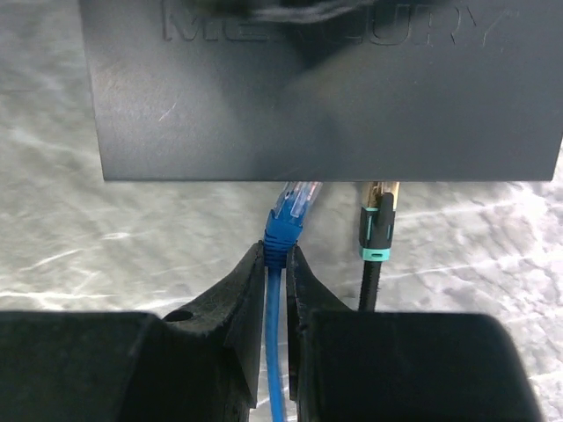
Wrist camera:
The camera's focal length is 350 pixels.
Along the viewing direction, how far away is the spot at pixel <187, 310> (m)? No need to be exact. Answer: About 0.08 metres.
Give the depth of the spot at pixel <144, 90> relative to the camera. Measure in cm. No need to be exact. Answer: The spot at pixel <144, 90> sits about 11 centimetres away.
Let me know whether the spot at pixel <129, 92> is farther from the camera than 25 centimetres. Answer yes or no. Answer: no
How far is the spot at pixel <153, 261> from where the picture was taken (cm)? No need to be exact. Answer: Close to 15 centimetres.
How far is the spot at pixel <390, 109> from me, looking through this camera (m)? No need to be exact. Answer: 0.12 metres, roughly.
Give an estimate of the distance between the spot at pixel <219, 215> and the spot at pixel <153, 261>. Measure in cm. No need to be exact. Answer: Around 4 centimetres.
